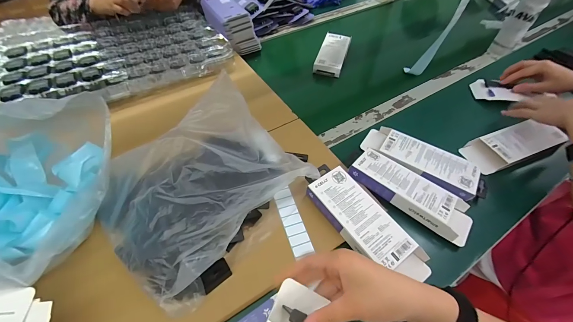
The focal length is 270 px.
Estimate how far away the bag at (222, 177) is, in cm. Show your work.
Edges: (123, 264), (264, 129)
Real span ≈ 29.6 cm
Span in the image = √((264 − 123)² + (264 − 129)²) = 195 px
Depth = focal length × real span ÷ span in the image = 270 × 29.6 ÷ 195 = 41.0 cm
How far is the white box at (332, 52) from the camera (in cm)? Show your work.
Edges: (338, 34), (324, 75)
Real span ≈ 12.2 cm
Span in the image = √((338 − 324)² + (75 − 34)²) = 43 px
Depth = focal length × real span ÷ span in the image = 270 × 12.2 ÷ 43 = 76.6 cm
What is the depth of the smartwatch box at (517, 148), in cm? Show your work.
Edges: (470, 161), (553, 126)
Real span ≈ 17.8 cm
Span in the image = √((553 − 470)² + (161 − 126)²) = 90 px
Depth = focal length × real span ÷ span in the image = 270 × 17.8 ÷ 90 = 53.4 cm
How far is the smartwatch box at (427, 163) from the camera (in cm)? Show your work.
Edges: (368, 132), (478, 187)
Real span ≈ 23.2 cm
Span in the image = √((478 − 368)² + (187 − 132)²) = 123 px
Depth = focal length × real span ÷ span in the image = 270 × 23.2 ÷ 123 = 50.9 cm
